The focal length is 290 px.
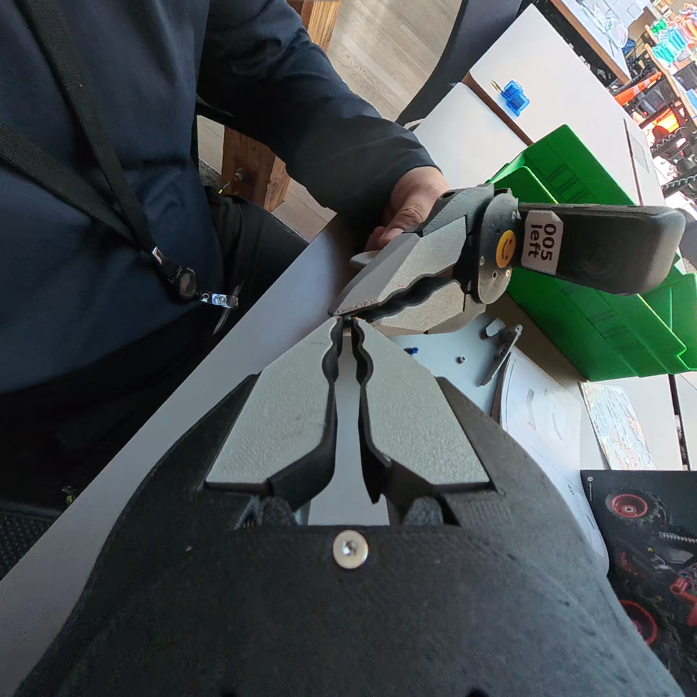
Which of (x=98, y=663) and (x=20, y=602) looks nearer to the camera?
(x=98, y=663)

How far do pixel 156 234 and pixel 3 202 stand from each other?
106mm

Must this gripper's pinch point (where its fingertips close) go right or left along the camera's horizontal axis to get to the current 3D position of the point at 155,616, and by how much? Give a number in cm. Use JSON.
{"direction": "left", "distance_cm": 2.7}

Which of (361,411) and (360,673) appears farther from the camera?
(361,411)

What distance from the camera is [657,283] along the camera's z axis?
157 mm

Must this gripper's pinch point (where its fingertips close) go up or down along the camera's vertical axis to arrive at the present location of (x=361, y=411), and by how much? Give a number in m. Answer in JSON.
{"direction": "down", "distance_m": 0.032}

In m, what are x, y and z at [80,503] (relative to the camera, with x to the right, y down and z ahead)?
(-0.134, 0.078, 0.147)

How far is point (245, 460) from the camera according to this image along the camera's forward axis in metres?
0.069

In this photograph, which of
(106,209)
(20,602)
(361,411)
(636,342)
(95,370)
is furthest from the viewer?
(636,342)

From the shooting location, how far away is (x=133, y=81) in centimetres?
18.3

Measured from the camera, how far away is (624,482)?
0.895ft

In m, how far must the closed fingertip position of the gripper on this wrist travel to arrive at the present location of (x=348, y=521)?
0.139

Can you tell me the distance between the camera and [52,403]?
9.10 inches

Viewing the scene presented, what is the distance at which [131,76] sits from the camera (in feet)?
0.594

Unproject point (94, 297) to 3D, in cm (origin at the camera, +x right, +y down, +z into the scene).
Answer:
(-17.5, -3.5, 20.1)

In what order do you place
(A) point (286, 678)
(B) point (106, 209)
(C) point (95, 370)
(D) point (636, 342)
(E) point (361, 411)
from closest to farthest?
(A) point (286, 678), (E) point (361, 411), (B) point (106, 209), (C) point (95, 370), (D) point (636, 342)

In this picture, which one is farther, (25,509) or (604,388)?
(604,388)

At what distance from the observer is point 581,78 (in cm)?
108.0

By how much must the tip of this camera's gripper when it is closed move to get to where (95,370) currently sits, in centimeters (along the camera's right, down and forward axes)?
(-20.3, 3.2, 8.2)

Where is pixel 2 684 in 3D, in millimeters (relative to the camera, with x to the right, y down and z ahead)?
(-141, 137, 119)

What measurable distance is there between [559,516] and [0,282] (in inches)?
9.72

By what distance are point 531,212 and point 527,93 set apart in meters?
0.786

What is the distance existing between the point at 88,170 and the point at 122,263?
59mm

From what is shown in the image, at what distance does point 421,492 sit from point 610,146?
1.344 m

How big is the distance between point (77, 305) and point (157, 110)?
0.146 m

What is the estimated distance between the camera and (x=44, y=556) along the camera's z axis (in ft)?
0.445

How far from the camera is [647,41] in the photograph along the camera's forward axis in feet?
14.565
